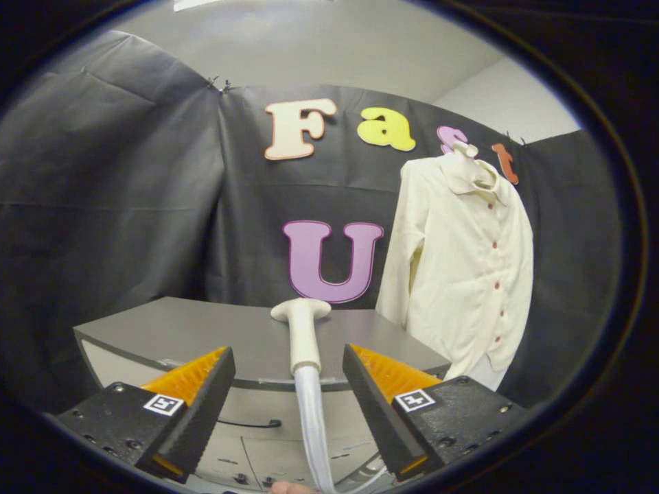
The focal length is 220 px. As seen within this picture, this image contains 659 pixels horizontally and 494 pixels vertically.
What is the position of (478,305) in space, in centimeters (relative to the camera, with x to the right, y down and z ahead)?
(31.5, 13.0, 37.6)

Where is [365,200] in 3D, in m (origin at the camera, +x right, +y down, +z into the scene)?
(0.121, -0.173, 0.720)

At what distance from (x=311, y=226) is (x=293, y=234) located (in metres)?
0.065

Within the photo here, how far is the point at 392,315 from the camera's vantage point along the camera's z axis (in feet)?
1.342

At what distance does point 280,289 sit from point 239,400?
1.762 feet

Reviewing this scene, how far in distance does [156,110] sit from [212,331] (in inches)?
26.82

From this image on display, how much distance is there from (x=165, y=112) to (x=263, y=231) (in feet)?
1.838

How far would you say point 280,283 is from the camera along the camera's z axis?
690 millimetres

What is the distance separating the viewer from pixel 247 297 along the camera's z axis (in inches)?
26.34

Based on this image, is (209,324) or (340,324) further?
(340,324)

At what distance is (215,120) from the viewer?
650 mm

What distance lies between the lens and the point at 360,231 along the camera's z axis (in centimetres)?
70.4

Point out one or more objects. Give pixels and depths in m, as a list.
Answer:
- grey tabletop (178, 329): 0.265 m
- steamer (303, 336): 0.242 m

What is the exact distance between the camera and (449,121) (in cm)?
84.1

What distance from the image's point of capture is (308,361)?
0.186 meters

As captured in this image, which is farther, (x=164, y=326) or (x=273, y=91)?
(x=273, y=91)

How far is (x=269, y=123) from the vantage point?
2.303 feet

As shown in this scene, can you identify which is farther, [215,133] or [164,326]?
[215,133]
